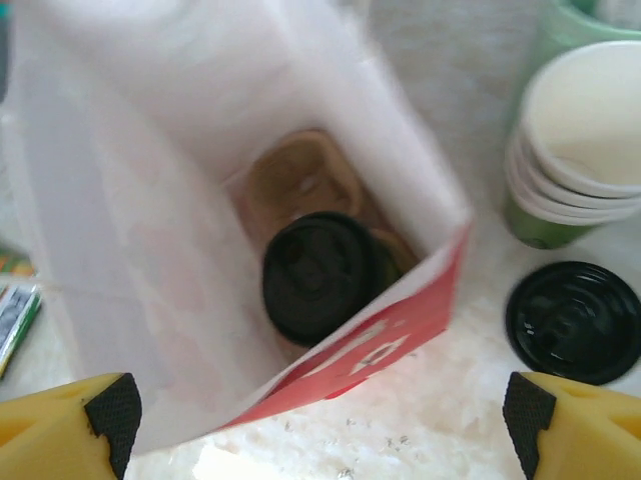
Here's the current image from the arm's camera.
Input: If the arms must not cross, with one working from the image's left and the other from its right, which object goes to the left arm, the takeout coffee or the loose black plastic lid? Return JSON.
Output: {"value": "the takeout coffee"}
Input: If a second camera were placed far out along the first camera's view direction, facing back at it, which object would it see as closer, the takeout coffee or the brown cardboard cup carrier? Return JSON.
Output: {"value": "the brown cardboard cup carrier"}
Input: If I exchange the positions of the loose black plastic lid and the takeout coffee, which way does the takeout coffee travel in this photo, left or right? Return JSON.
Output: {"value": "right"}
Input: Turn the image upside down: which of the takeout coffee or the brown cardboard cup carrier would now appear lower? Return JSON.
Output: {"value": "the brown cardboard cup carrier"}
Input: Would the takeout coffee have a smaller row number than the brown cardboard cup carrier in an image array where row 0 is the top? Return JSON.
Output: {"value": "no"}
